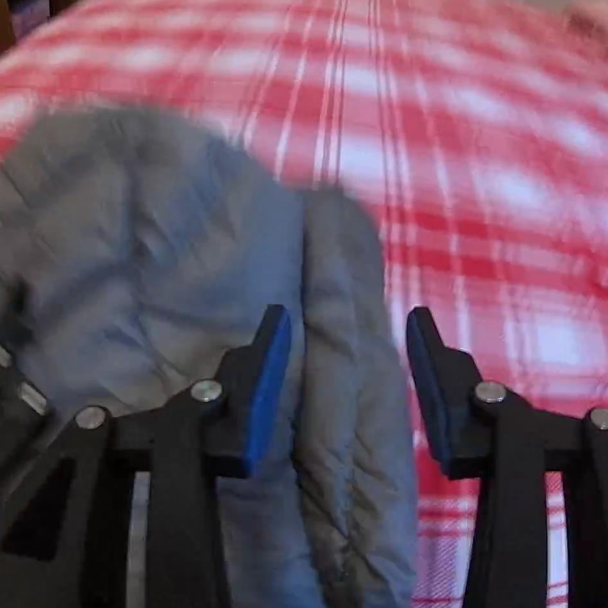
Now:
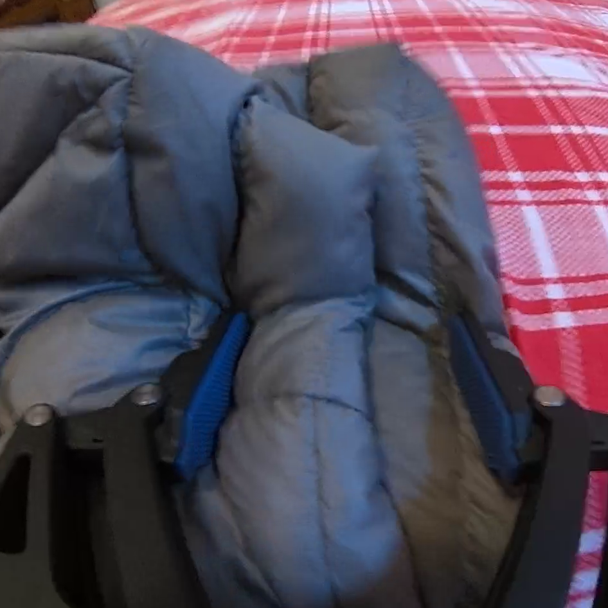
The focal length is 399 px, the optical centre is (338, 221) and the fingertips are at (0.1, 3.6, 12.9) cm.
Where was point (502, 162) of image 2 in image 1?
[452, 265]
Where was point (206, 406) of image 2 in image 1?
[267, 400]
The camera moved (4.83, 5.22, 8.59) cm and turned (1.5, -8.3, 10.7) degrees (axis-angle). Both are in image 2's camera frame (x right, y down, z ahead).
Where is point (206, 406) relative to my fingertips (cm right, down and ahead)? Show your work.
Match in image 1: (267, 400)
Lens distortion: too large to triangulate
Depth: about 8.1 cm
Right of the camera: about -3.0 cm
Down from the camera: about 4.3 cm
Offset = (right, down, depth) - fingertips = (-3.0, 4.3, 8.1) - (0.1, 3.6, 12.9) = (-3.1, 0.7, -4.8) cm
Is that point where the fingertips would close? maybe
